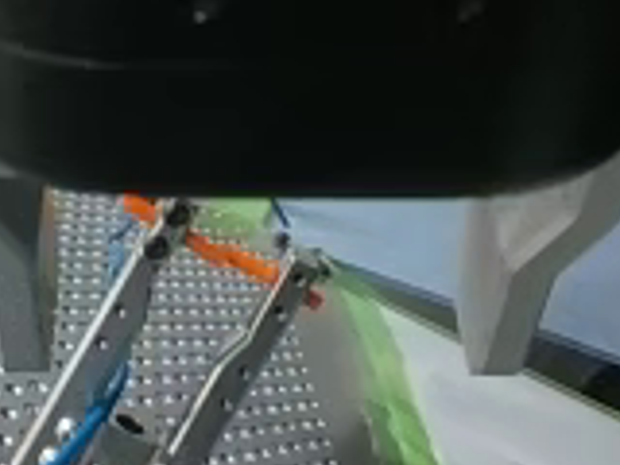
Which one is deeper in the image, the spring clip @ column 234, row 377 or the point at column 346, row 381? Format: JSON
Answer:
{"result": "point at column 346, row 381"}
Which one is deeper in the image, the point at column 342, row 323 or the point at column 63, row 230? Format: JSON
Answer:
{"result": "point at column 342, row 323"}
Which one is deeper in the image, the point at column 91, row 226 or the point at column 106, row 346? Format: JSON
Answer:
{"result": "point at column 91, row 226"}
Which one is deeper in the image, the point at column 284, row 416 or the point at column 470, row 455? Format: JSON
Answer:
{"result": "point at column 470, row 455"}
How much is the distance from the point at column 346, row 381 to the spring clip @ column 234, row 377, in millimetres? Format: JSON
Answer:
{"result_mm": 470}
